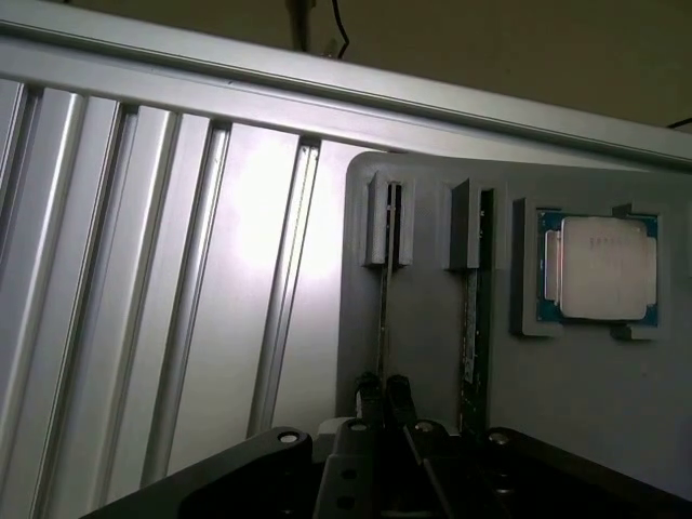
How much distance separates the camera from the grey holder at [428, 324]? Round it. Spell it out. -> Seven inches
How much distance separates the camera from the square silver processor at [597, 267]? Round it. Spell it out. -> Seven inches
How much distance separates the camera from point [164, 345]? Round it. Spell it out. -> Seven inches
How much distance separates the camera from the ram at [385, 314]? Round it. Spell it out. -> Seven inches
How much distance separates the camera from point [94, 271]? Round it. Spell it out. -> Seven inches
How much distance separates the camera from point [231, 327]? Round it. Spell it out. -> Seven inches
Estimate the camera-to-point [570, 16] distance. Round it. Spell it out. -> Forty-five inches
